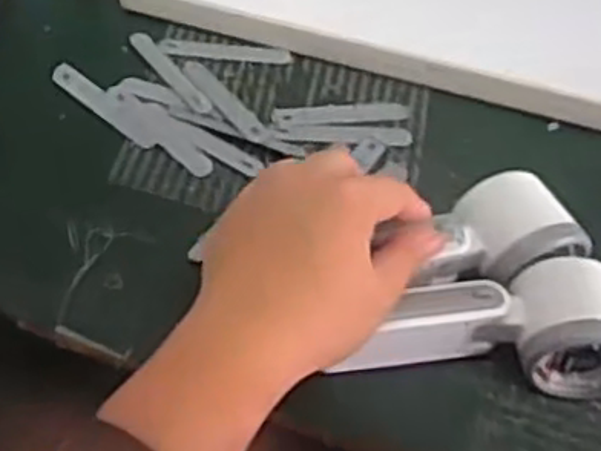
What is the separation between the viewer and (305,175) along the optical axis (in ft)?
1.562

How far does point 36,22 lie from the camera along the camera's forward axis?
0.633 metres

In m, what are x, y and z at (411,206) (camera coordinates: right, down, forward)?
(0.054, -0.012, 0.501)

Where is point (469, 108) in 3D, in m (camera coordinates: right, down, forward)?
(0.112, -0.084, 0.657)

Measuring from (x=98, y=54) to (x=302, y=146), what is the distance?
0.529 feet

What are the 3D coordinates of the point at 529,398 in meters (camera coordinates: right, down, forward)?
(0.115, 0.088, 0.533)

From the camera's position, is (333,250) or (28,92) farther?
(28,92)

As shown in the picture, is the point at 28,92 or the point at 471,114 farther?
the point at 471,114

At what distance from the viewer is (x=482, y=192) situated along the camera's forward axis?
55.0 centimetres

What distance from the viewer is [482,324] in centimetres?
51.3

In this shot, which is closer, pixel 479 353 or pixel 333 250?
pixel 333 250

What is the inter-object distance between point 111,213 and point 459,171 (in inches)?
9.08

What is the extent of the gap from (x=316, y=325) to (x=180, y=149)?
0.652 feet

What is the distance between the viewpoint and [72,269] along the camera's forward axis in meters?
0.522

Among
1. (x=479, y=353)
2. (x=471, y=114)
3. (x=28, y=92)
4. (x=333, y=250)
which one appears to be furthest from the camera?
(x=471, y=114)

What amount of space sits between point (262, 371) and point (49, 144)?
0.242m

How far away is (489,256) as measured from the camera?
54.0cm

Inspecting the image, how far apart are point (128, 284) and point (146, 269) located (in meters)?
0.015

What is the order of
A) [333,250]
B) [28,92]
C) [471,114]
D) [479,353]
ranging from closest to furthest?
1. [333,250]
2. [479,353]
3. [28,92]
4. [471,114]

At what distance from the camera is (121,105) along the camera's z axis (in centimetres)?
60.1

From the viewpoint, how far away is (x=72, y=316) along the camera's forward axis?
19.86 inches

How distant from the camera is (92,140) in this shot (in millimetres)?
582

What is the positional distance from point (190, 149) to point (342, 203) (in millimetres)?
169
